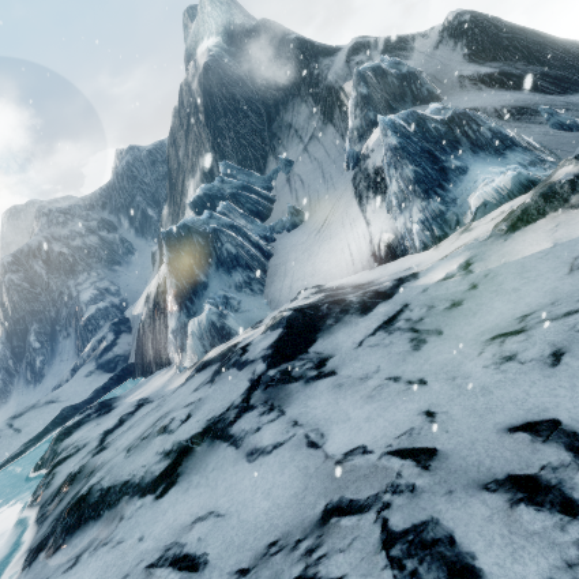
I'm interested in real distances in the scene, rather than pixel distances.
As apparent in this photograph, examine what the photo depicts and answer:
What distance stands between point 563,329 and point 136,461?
9.57m

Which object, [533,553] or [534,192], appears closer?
[533,553]

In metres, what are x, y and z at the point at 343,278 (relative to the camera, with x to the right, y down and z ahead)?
(2.43, -0.56, 20.37)

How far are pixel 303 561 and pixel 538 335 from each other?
15.9 feet

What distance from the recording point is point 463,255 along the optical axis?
12.8 metres

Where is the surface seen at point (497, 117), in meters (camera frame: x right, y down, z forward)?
(11.01, -9.23, 23.78)

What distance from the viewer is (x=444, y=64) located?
29525 mm

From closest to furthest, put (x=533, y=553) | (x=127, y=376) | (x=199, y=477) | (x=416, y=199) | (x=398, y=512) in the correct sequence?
(x=533, y=553) → (x=398, y=512) → (x=199, y=477) → (x=416, y=199) → (x=127, y=376)

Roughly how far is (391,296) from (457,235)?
16.4ft

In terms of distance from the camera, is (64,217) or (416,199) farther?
(64,217)

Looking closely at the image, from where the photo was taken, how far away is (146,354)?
2987cm

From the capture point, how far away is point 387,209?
2061 centimetres

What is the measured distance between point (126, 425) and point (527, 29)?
33729 millimetres

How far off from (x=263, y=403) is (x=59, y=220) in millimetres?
73637

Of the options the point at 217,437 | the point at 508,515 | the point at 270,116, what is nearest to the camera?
the point at 508,515

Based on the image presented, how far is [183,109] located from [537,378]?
47.8 metres

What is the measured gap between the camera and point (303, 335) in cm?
1257

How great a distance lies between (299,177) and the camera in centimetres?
3346

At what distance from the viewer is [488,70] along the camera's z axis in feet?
88.6

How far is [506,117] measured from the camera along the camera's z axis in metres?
23.6

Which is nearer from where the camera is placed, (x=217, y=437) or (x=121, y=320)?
(x=217, y=437)

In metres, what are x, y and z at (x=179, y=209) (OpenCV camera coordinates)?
(-10.99, -8.02, 41.89)

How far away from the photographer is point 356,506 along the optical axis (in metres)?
5.31
